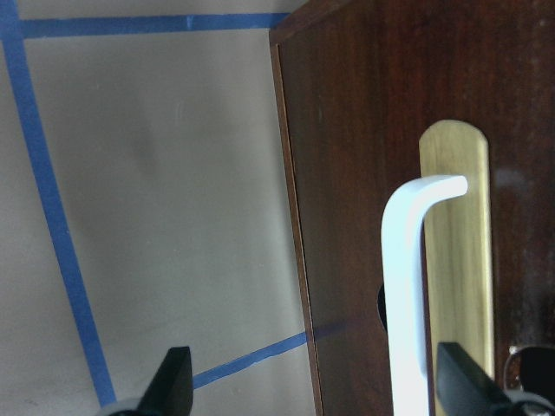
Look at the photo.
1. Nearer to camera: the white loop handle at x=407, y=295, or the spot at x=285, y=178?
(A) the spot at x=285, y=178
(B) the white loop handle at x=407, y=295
B
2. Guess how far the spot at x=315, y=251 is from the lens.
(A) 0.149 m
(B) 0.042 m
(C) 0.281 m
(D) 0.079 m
C
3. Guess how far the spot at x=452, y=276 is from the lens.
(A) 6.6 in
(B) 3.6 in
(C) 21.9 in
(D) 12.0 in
A
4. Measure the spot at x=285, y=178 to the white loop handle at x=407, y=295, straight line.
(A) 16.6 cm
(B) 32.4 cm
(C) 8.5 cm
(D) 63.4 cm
A
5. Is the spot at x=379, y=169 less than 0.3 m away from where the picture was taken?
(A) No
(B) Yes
B
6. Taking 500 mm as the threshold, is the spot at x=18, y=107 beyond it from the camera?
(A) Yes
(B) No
B
